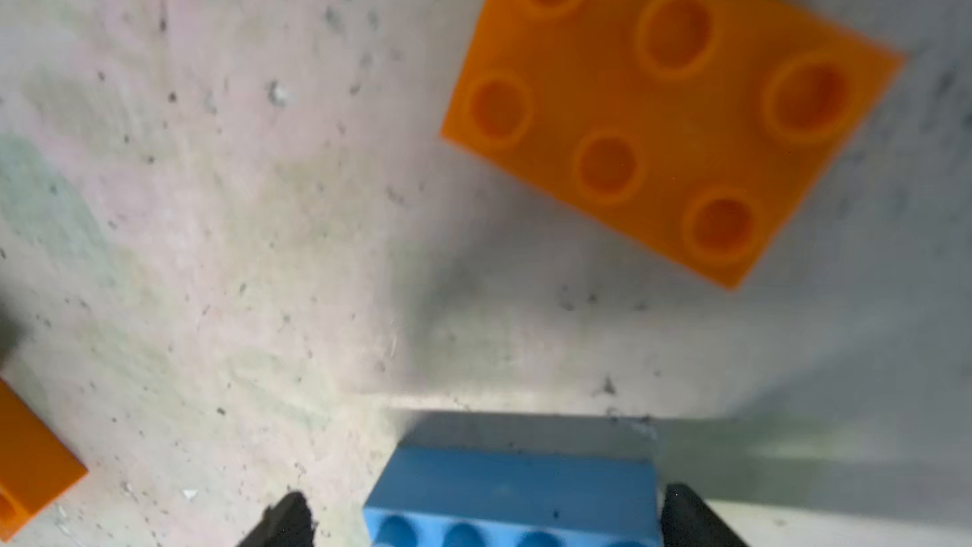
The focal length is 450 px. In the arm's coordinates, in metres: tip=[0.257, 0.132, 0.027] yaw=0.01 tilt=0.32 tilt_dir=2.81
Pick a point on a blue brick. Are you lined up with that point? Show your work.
Blue brick: pixel (511, 543)
Where the gripper would land: (480, 498)
Offset right in the image: about 0.008 m
Offset up in the image: about -0.005 m
Image right, in the arm's axes = (cos(yaw), sin(yaw)) = (cos(0.01), sin(0.01)) = (1.000, 0.010)
Image up, in the arm's axes = (-sin(yaw), cos(yaw)) = (-0.010, 1.000)
Move = offset right * image right + offset up * image up = 0.008 * (1.000, 0.010) + (-0.005) * (-0.010, 1.000) = (0.008, -0.005) m
Goal = tip + move = (0.257, 0.132) + (0.008, -0.005) = (0.265, 0.127) m
Length of the move = sqrt(0.008^2 + (-0.005)^2) = 0.009 m
Lined up (within 0.02 m)? 0.009 < 0.02, so yes
